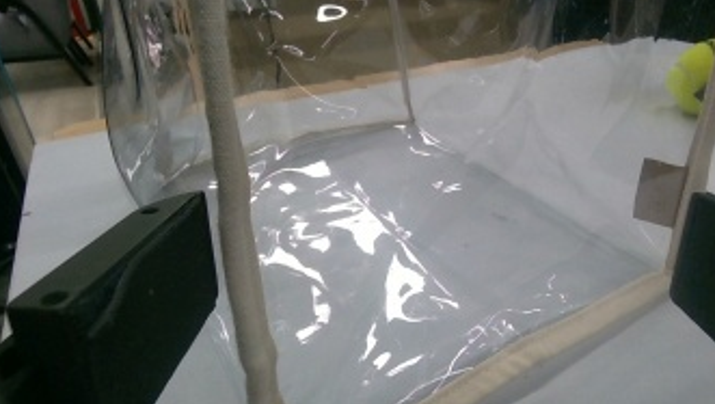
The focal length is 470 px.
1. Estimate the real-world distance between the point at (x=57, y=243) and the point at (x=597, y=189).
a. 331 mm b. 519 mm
a
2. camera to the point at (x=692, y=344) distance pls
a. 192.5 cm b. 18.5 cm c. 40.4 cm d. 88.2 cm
b
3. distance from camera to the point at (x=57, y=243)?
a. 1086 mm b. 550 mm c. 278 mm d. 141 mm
c
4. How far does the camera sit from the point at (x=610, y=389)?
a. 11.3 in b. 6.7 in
b
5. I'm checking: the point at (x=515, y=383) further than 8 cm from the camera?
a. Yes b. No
a
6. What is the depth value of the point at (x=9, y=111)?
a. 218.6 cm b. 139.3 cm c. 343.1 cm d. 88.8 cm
b
